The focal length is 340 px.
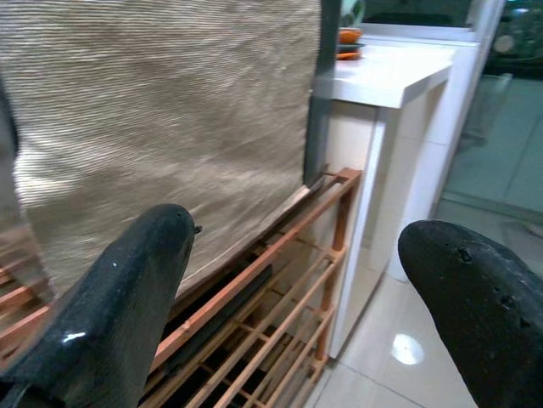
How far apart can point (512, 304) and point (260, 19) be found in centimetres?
30.0

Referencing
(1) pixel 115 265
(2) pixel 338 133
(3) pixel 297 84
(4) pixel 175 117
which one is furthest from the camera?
(2) pixel 338 133

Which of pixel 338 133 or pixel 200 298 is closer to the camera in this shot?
pixel 200 298

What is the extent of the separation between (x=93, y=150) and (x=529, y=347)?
0.722ft

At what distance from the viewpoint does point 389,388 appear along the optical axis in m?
0.869

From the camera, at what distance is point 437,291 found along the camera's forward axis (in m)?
0.084

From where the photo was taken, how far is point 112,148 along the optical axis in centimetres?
21.5

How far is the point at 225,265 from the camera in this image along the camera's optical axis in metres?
0.354

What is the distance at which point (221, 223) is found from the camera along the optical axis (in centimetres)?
32.6

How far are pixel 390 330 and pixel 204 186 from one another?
2.981ft

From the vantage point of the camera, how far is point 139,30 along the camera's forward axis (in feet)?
0.678

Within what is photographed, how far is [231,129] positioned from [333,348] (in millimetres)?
728

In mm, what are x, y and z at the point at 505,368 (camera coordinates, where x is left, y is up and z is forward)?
(-45, -32, 64)

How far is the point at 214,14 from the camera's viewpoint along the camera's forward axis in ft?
0.822

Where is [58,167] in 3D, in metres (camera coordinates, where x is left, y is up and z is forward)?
(0.124, 0.019, 0.198)

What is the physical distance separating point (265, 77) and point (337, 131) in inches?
13.17

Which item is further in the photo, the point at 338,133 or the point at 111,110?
the point at 338,133

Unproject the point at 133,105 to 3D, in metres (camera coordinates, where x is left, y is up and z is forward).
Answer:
(0.088, 0.061, 0.218)

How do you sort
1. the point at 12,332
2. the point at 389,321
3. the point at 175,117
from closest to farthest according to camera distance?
1. the point at 175,117
2. the point at 12,332
3. the point at 389,321

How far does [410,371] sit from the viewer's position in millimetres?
902

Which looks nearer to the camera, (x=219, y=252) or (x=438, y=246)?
(x=438, y=246)

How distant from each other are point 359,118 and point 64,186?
51.1cm

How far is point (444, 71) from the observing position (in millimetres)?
841
